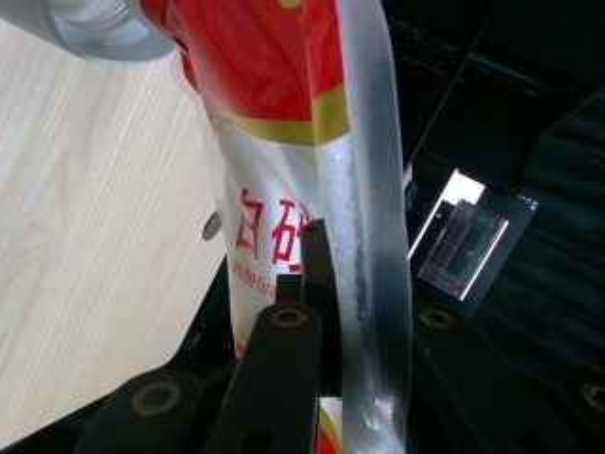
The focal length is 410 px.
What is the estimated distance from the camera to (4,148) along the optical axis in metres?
0.252

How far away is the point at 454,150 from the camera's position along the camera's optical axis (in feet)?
5.157

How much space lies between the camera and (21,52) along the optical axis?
0.233m

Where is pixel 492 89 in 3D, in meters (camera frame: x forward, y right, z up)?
(1.639, 0.763, 0.551)

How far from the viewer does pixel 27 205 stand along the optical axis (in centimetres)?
28.6

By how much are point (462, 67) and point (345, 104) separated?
4.114 feet

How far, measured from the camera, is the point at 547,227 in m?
1.661

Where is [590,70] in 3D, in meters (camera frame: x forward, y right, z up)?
(1.162, 0.825, 0.446)

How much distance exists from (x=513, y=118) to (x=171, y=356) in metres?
1.558

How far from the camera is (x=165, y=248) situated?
0.477 metres

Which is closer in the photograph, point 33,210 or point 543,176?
point 33,210

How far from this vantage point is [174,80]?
0.355 metres

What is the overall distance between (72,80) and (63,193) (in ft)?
0.283

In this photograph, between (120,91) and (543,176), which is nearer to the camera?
(120,91)

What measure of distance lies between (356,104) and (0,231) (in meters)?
0.301

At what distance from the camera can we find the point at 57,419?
0.453 meters

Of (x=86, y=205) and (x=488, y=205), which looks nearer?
(x=86, y=205)
